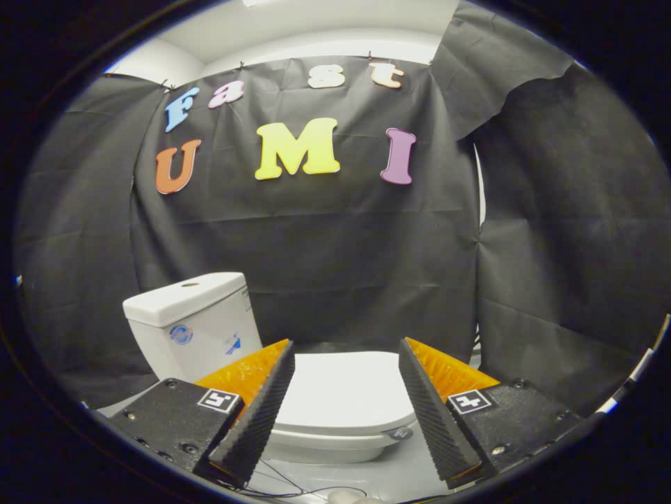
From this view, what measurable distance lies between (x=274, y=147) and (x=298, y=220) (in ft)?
1.45

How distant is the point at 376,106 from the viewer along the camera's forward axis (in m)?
0.92

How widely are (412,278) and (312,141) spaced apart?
0.92m

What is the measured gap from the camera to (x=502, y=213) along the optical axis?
0.71m

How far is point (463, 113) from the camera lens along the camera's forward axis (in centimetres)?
72.0

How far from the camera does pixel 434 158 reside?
3.076 ft

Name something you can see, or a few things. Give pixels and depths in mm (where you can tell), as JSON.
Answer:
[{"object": "booth wall", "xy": [352, 244], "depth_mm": 1062}, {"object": "toilet lid", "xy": [345, 392]}, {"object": "bowl", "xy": [331, 446]}, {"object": "thin cable", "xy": [300, 491]}, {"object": "tank", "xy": [191, 322], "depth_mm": 356}, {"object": "floor", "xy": [388, 476]}]

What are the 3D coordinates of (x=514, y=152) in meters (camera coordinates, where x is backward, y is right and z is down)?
(-0.545, 0.646, -0.431)

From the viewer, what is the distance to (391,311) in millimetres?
1121

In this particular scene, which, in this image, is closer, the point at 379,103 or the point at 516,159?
the point at 516,159

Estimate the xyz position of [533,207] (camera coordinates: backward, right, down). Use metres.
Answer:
(-0.526, 0.670, -0.181)

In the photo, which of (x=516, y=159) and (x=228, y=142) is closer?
(x=516, y=159)

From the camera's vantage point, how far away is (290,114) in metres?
0.93

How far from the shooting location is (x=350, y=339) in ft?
3.81

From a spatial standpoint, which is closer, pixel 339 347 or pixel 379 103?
pixel 379 103

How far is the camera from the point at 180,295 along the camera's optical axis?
14.43 inches

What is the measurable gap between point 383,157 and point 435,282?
0.74 m

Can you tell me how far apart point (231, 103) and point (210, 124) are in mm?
184
